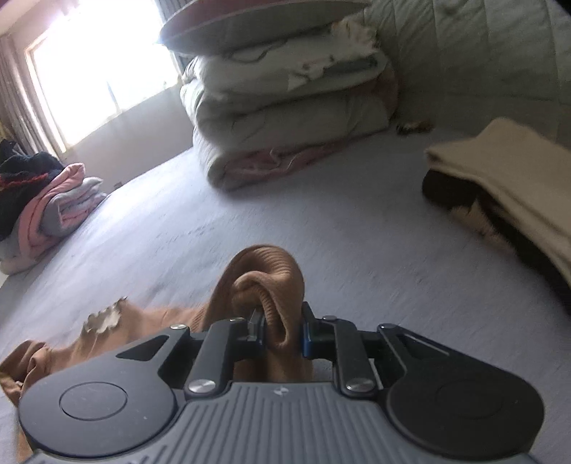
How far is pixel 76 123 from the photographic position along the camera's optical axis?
71.31 inches

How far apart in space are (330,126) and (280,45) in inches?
8.15

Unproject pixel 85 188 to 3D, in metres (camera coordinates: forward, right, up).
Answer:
(1.065, -1.005, 0.232)

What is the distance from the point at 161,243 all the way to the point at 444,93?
0.671m

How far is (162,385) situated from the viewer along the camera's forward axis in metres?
0.052

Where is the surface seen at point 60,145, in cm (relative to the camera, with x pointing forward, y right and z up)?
(179.1, -214.9, 86.3)

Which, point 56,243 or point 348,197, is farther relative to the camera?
point 56,243

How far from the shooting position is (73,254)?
67.3 centimetres

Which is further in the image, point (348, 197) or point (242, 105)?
point (242, 105)

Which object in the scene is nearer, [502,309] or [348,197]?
[502,309]

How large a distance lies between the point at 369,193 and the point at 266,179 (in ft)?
0.797

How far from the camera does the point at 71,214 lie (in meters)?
0.934

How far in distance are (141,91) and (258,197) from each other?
2.286 meters

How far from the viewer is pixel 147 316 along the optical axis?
0.290 metres

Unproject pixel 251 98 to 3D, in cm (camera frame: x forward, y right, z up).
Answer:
(45.9, -6.3, 25.1)

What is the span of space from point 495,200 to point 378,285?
145 millimetres

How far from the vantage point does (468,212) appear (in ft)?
0.774

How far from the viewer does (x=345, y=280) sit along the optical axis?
258 millimetres

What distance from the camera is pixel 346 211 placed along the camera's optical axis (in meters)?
0.358

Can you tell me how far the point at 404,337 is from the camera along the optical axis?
0.263ft

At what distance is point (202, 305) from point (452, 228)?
0.991ft

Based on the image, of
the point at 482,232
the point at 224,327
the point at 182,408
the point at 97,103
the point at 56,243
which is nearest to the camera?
the point at 182,408

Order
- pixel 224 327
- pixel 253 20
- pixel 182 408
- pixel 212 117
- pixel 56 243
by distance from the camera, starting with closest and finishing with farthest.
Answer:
pixel 182 408 → pixel 224 327 → pixel 253 20 → pixel 212 117 → pixel 56 243
